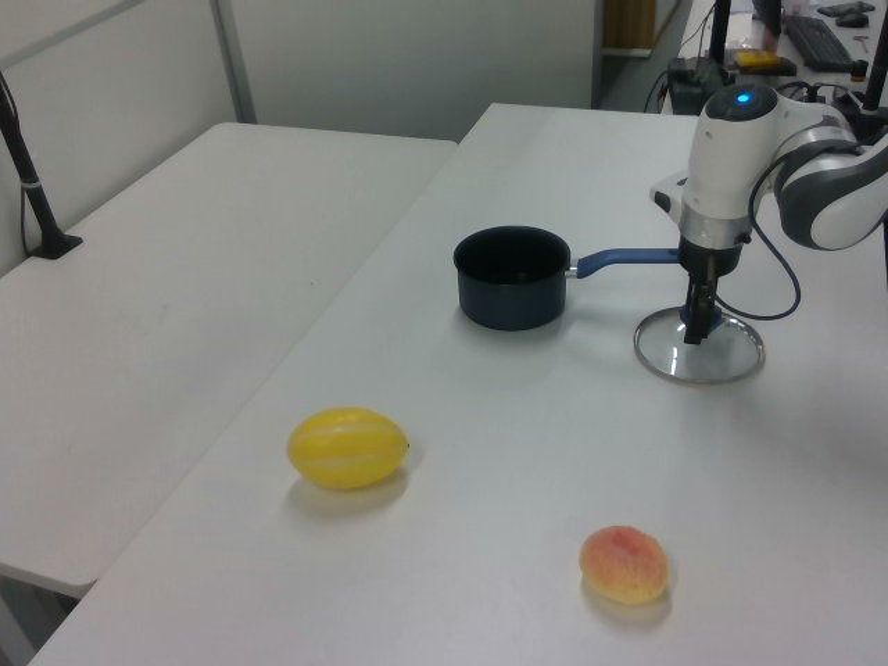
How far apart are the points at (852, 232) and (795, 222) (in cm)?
5.5
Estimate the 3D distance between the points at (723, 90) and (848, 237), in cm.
20.3
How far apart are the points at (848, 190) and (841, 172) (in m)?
0.02
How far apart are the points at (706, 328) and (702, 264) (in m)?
0.09
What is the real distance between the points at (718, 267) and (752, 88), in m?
0.22
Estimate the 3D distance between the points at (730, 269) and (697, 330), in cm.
8.9
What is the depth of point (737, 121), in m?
0.88
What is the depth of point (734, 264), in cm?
103.4
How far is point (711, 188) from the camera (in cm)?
93.6
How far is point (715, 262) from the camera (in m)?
1.02
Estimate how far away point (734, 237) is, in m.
0.98
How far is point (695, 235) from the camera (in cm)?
99.5
